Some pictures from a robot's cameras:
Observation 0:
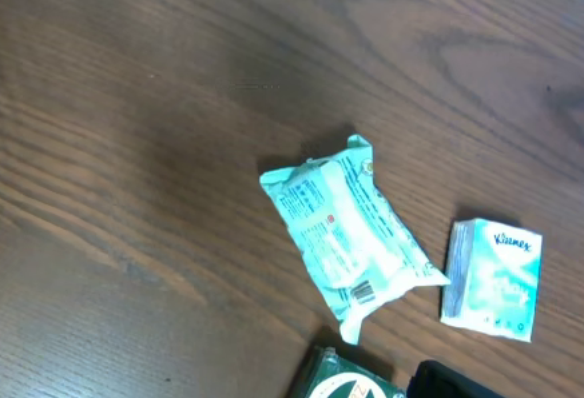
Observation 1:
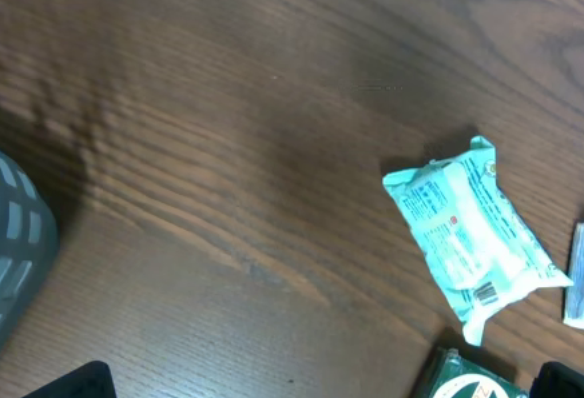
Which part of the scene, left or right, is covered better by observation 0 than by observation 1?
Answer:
Right.
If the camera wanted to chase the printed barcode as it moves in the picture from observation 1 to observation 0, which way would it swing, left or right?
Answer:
Left.
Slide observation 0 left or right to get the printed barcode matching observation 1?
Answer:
Right.
